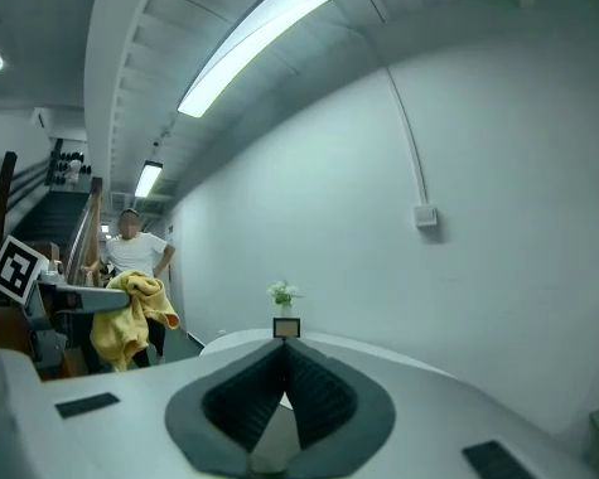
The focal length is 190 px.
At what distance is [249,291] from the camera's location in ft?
4.838

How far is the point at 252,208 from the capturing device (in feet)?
4.825

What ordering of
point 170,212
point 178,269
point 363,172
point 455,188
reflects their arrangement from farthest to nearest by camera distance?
point 170,212, point 178,269, point 363,172, point 455,188

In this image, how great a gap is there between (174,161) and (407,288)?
10.052 ft

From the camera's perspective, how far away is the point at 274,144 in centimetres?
134.1

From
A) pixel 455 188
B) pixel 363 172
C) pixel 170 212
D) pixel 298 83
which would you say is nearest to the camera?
pixel 455 188

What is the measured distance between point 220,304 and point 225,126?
190.6cm

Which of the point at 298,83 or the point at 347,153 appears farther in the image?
the point at 298,83

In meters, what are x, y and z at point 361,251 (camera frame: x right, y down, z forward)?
(0.303, 0.057, 0.915)

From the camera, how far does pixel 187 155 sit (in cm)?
226.1

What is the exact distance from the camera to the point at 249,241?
1486 millimetres

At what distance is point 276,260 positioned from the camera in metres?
1.282

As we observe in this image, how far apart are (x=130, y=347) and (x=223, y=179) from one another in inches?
73.47

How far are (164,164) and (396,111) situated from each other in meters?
2.935

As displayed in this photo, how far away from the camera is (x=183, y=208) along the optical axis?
2.617 metres

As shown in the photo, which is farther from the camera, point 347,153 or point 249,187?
point 249,187

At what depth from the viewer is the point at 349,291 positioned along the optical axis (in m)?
0.939

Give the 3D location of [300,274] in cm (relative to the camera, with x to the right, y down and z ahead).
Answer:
(0.9, 21.1, 114.5)

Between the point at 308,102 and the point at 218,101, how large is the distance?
0.902 metres

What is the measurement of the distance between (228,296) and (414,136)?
181.2cm

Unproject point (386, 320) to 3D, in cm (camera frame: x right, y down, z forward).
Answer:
(41.0, 37.5, 81.3)

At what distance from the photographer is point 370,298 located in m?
0.873

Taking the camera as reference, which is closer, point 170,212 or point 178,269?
point 178,269
